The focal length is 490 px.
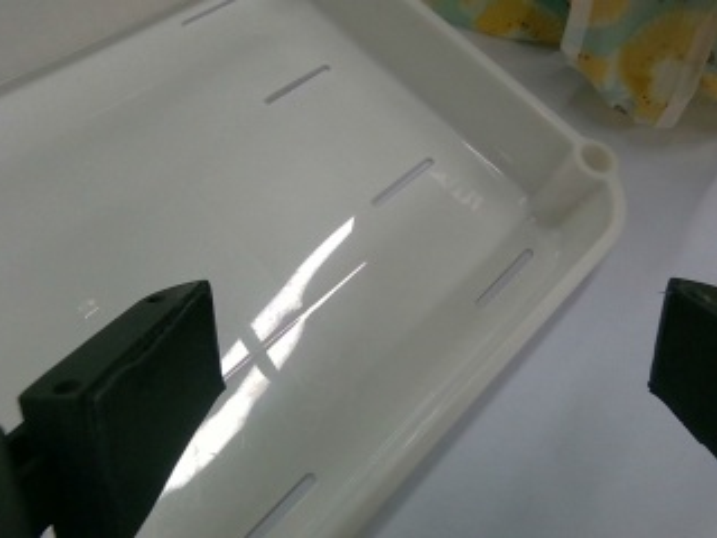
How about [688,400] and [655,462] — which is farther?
[655,462]

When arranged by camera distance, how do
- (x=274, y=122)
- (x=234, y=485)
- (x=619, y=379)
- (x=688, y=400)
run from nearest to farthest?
(x=688, y=400) → (x=234, y=485) → (x=619, y=379) → (x=274, y=122)

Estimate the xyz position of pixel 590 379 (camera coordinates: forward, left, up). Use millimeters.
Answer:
(175, -86, -41)

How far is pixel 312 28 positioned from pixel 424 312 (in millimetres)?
141

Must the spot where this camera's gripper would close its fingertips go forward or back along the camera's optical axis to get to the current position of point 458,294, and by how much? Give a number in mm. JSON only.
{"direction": "forward", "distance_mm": 68}

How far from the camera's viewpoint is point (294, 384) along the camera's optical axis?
0.163 meters

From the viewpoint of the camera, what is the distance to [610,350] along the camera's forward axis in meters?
0.180

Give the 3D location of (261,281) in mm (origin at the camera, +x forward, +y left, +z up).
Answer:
(175, 34, -4)

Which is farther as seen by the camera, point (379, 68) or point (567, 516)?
point (379, 68)

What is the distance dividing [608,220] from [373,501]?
0.119m

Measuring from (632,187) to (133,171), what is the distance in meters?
0.210

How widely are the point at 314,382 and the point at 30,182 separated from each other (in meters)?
0.125

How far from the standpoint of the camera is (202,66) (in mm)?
208

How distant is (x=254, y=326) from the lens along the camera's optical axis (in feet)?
0.555

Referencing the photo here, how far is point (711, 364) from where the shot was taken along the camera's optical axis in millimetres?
75

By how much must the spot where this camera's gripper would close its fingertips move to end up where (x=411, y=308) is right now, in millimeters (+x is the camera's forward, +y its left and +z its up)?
(65, -3, -7)

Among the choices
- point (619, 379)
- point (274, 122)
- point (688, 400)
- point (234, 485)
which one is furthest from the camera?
point (274, 122)

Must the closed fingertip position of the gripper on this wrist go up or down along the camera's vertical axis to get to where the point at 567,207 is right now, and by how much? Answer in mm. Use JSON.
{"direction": "up", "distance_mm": 31}

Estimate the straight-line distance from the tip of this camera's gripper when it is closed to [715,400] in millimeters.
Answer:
58

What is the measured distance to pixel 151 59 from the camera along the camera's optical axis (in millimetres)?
207

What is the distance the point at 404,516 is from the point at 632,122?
0.205 m

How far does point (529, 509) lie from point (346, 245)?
0.362 feet

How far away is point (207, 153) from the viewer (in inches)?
7.60

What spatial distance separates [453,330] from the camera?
17.6 cm

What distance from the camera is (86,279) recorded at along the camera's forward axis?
0.557ft

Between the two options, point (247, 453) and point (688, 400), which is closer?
point (688, 400)

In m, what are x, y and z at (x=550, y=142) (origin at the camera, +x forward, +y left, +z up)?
(0.175, -0.071, 0.047)
